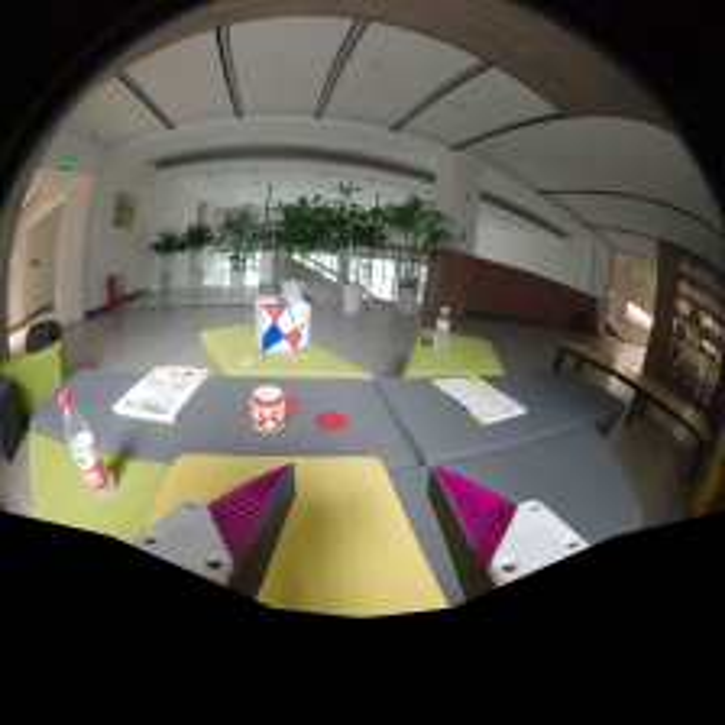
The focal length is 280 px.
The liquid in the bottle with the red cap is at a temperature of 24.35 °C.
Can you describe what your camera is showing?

My two gripper fingers point towards grey, green and yellow surfaces holding a mug, bottles and printed items, in a spacious indoor hall with potted plants in the background.

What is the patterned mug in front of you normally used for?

Holding drinks

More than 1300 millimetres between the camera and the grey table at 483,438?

No.

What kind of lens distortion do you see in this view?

Strong fisheye distortion

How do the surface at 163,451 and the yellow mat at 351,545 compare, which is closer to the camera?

The yellow mat at 351,545.

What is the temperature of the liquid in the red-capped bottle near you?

24.35 °C

